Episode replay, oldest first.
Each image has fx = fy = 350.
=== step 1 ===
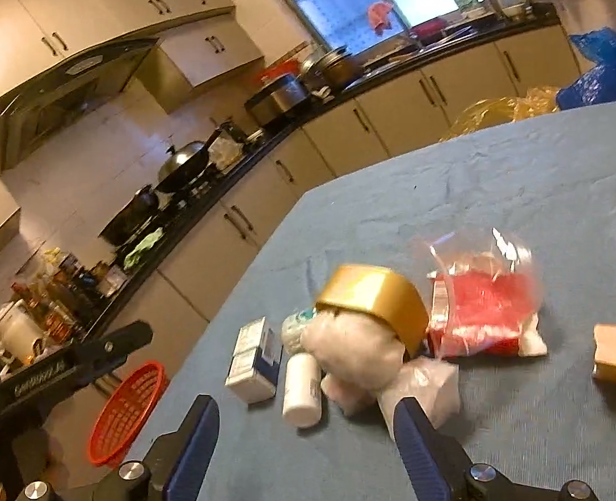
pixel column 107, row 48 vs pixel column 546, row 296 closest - pixel column 546, row 296
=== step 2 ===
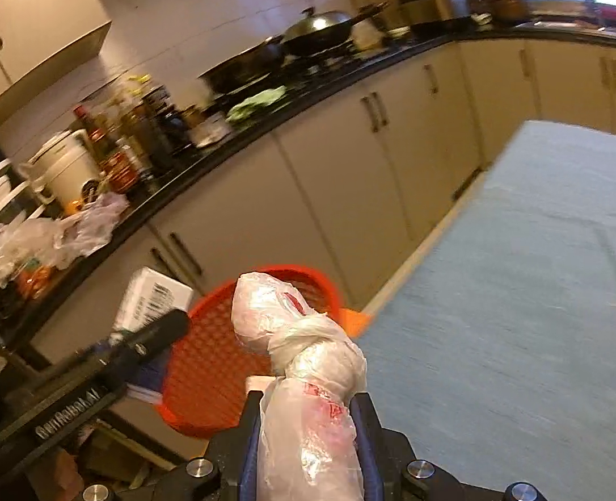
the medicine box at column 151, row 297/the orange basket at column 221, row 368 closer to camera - the medicine box
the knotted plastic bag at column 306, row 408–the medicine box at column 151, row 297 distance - 13.9 centimeters
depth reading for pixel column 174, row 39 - 111.0 centimeters
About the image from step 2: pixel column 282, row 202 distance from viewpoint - 94.7 centimeters
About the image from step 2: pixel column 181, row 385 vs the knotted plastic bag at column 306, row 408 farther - pixel column 181, row 385
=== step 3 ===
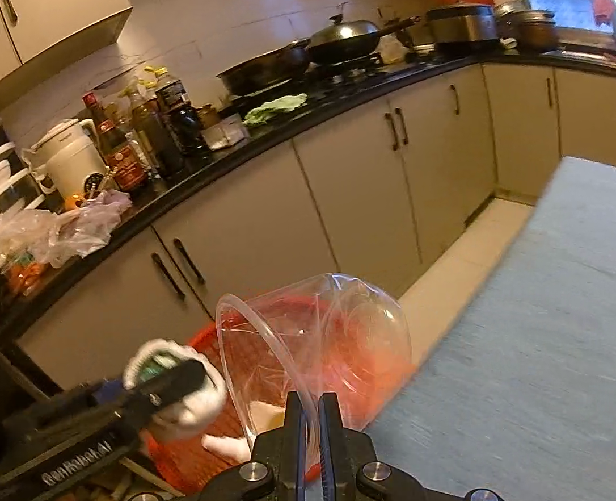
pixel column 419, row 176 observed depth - 120.2 centimeters
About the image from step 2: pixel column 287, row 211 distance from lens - 96.3 centimeters
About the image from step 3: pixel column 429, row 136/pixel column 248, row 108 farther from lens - pixel column 429, row 136
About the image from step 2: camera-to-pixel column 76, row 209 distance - 64.7 centimeters
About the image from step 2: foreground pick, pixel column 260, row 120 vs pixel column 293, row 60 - pixel column 260, row 120
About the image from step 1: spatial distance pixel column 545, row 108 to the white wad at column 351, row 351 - 85.3 centimeters
